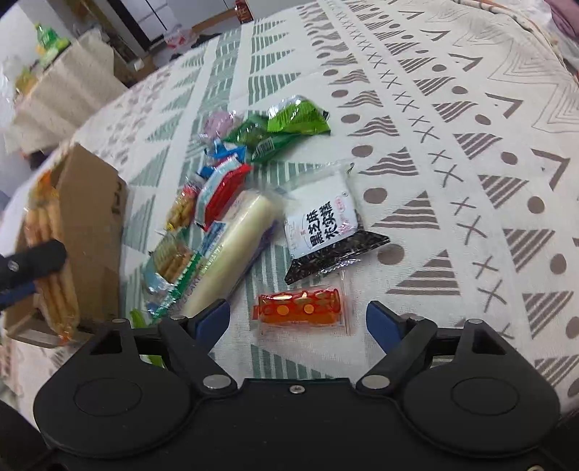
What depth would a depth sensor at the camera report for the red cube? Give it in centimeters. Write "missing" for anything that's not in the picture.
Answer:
missing
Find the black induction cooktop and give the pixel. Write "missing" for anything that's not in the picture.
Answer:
missing
Could you estimate how far the point at (405, 282) is from the camera? Give it in centimeters.
Answer:
15.2
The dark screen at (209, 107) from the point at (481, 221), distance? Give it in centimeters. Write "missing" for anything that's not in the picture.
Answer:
missing
closer to camera: the point at (233, 183) or the small red-orange dotted packet? Write "missing" for anything that's not in the picture.
Answer:
small red-orange dotted packet
In this picture, how far from the camera is the pale roll? Give it in centimeters. Write "missing" for anything that's not in the picture.
Answer:
16.6
